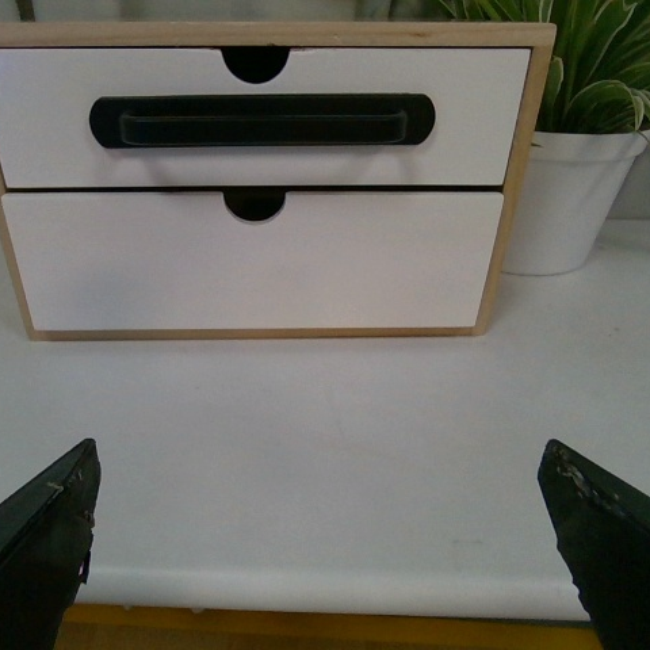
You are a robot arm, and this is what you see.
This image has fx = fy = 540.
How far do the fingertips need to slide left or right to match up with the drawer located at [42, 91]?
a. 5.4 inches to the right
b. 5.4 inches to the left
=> b
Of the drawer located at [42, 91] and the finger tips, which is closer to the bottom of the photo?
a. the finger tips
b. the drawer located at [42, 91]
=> a
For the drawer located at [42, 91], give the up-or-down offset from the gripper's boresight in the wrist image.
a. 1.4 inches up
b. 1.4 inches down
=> a
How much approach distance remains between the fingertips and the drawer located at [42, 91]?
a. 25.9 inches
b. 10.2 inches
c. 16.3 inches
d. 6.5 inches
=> b
